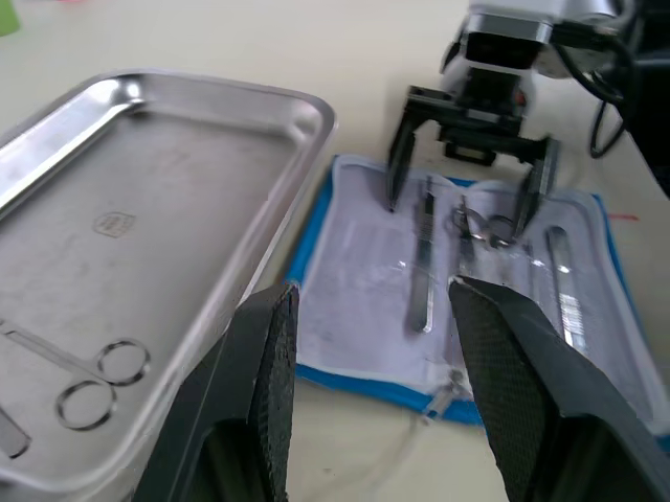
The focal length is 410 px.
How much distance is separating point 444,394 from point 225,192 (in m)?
0.186

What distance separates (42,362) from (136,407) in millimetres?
59

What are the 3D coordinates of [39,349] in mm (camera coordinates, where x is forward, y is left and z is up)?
(198, 144, -48)

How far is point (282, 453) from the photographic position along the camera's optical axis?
0.069 metres

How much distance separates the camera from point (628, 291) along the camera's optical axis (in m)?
0.211

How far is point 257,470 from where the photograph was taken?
60 millimetres

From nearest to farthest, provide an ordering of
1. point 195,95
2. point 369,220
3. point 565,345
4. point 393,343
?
point 565,345
point 393,343
point 369,220
point 195,95

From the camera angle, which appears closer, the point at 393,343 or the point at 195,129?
the point at 393,343

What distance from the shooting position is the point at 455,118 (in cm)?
26.4

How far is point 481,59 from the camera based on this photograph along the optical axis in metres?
0.235

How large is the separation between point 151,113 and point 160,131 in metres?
0.031

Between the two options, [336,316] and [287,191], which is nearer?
[336,316]

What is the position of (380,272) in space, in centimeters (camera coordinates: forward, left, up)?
(21.8, -2.3, -1.1)

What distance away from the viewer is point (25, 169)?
27.3 centimetres

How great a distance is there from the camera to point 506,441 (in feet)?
0.236

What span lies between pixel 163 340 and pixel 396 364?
0.361 ft

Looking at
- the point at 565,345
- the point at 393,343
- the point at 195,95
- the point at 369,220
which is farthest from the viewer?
the point at 195,95

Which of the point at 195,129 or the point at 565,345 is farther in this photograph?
the point at 195,129

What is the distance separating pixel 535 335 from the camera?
0.068 m

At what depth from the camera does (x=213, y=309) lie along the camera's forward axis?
0.661 ft

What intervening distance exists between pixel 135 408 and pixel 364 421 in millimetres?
97

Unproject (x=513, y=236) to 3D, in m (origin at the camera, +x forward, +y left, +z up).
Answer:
(0.234, -0.100, 0.008)

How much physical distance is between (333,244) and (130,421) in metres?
0.130
